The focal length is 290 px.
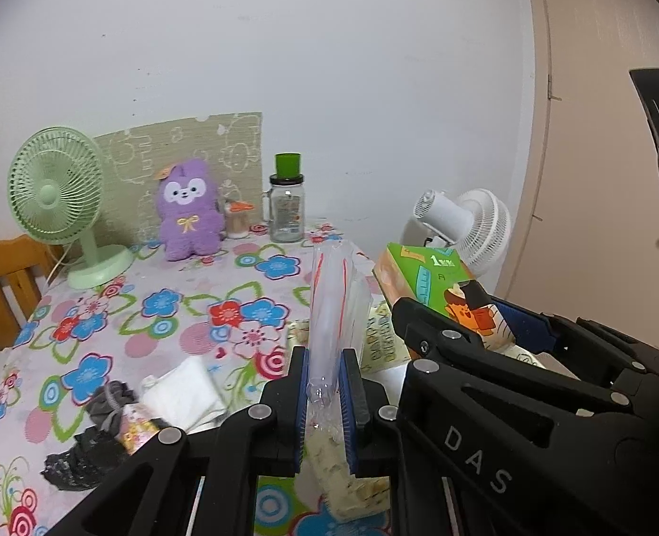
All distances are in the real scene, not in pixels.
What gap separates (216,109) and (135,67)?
23.4cm

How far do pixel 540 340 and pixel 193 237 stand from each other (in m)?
0.57

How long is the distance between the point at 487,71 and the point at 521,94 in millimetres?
238

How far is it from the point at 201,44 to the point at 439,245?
80.1cm

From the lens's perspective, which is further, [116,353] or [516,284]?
[516,284]

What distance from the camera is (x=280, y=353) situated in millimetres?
341

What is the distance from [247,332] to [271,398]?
0.30 m

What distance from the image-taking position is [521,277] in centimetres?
107.6

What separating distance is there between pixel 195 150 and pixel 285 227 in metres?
0.28

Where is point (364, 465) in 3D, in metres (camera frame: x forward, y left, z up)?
(0.060, -0.009, -0.048)

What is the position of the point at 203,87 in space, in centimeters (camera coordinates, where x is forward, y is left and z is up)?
(51.9, 27.6, 40.7)

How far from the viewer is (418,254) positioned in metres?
0.15

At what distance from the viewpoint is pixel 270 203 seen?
58.9cm

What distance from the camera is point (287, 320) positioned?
0.40 metres

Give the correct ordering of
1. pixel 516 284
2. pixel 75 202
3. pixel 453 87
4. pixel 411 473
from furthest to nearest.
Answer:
pixel 516 284, pixel 453 87, pixel 75 202, pixel 411 473

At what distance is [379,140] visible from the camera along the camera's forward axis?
745 millimetres

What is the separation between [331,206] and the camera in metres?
0.78

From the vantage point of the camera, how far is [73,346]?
0.30 metres

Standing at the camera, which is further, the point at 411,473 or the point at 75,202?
the point at 75,202

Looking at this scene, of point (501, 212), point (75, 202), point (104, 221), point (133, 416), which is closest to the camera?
point (133, 416)

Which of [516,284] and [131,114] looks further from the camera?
[516,284]

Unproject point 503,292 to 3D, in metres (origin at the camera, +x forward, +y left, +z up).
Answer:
(1.188, -0.812, -0.107)

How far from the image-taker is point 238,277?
49.3 centimetres
